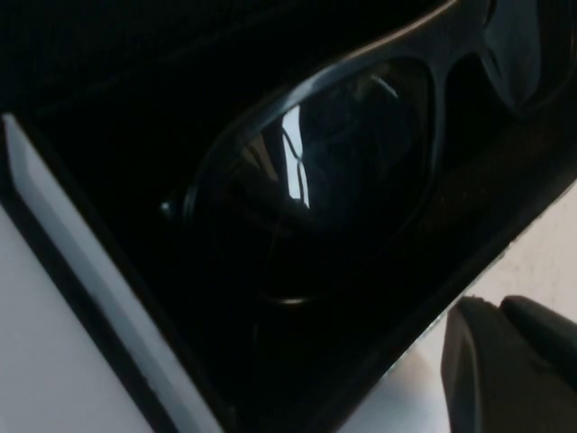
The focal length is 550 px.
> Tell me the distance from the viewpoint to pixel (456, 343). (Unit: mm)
Around 106 mm
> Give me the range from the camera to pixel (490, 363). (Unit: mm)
Around 85 mm
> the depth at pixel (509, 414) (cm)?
Around 7.1 cm
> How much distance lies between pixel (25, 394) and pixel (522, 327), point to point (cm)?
Around 8.6 cm
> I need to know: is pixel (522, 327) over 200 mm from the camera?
No
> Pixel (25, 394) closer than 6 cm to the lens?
No
